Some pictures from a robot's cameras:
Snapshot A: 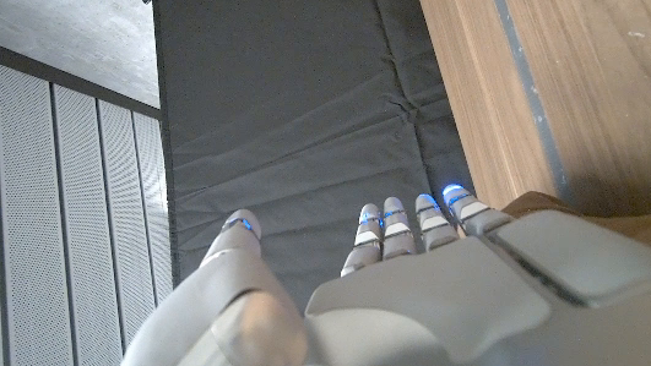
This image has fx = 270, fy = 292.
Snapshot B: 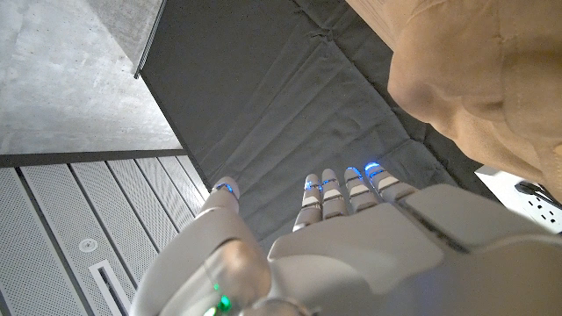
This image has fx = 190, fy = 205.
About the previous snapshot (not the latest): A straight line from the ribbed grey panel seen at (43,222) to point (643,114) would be one hundred sixty-eight centimetres long.
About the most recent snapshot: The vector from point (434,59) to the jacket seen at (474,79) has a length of three centimetres.
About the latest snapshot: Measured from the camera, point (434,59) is fourteen centimetres away.
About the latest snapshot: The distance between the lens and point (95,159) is one hundred thirty-five centimetres.
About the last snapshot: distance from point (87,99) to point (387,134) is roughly one hundred fifty-one centimetres
